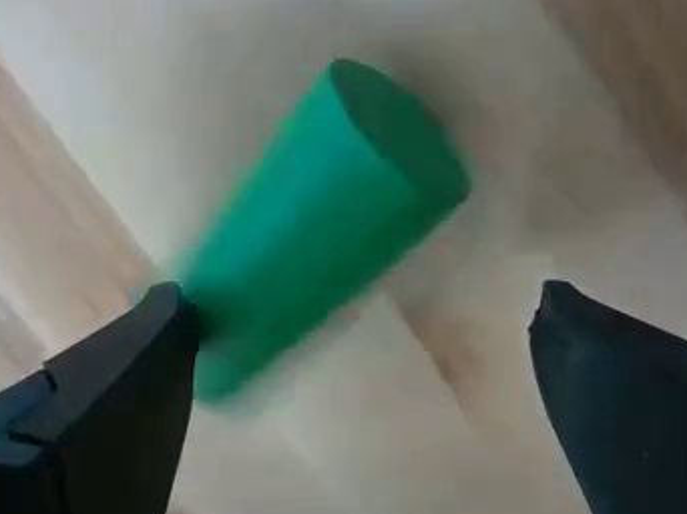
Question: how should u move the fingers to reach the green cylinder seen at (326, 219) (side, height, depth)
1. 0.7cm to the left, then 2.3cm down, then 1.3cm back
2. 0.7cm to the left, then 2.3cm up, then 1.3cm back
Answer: 2.

